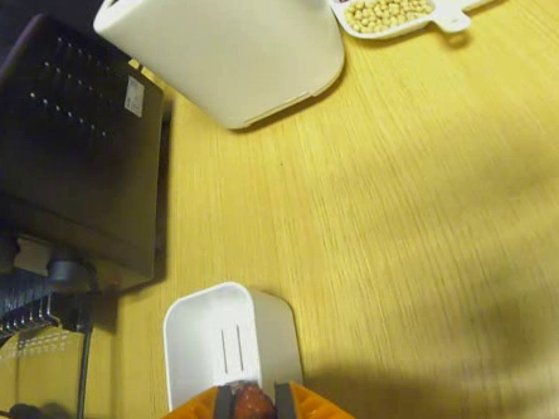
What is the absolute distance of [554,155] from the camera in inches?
7.48

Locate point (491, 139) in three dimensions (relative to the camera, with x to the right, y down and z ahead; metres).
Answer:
(0.124, -0.048, 0.215)

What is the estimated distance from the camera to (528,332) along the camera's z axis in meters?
0.166

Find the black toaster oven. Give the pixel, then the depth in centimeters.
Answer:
(56, 157), 24.4 centimeters

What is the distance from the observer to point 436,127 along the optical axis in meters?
0.239

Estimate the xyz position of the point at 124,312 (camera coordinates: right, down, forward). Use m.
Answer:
(-0.136, 0.104, 0.335)

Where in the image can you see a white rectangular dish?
(228, 336)

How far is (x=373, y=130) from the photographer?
0.868 ft

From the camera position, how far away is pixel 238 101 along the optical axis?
0.949 ft

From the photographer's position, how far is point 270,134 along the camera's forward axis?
31.6cm

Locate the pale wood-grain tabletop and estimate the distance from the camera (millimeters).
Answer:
(540, 232), 182 millimeters

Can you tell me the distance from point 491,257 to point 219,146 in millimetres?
239

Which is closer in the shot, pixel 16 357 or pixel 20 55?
pixel 20 55

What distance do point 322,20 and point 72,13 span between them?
22.08 inches

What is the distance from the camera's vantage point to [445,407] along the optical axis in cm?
17.3

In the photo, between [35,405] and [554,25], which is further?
[35,405]

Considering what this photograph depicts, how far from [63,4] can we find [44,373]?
0.668 metres

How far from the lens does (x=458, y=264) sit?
20.1cm

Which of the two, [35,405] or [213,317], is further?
[35,405]

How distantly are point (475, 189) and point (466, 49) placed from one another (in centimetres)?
12.1

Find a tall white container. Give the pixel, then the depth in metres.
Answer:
(225, 11), 0.219 metres
